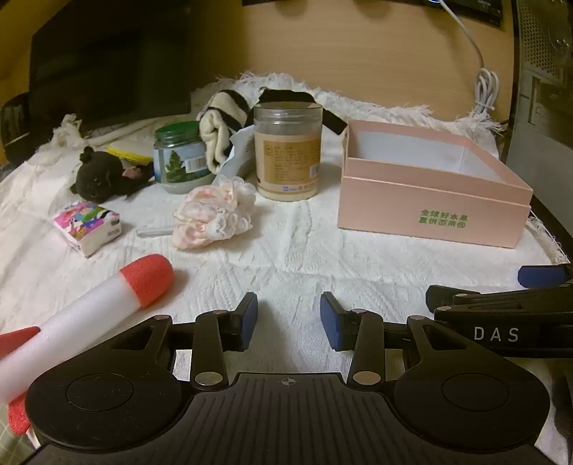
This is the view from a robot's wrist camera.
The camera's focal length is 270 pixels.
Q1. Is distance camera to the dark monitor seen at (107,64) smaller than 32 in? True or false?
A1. true

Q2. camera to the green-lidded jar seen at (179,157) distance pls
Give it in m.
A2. 0.295 m

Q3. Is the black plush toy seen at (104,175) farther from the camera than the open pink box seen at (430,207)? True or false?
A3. true

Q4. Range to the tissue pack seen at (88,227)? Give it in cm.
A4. 21.5 cm

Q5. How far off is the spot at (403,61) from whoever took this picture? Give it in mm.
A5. 368 mm

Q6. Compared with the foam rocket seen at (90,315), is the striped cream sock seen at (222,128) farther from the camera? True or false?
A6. true

